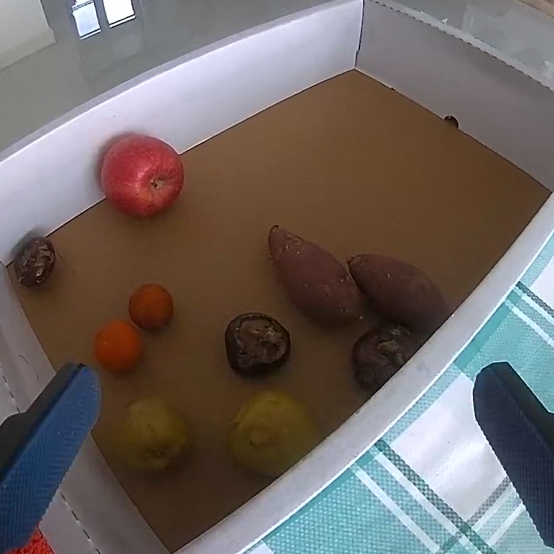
Q1. If someone behind the camera can't find the orange fruit at 152,306, should I say check to the right or left of the sweet potato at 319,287? Answer in JSON.
A1. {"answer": "left"}

Q2. Should a gripper that must stay clear of the sweet potato avoid moving left from the orange fruit at 152,306, as seen by the camera? Answer in JSON.
A2. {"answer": "no"}

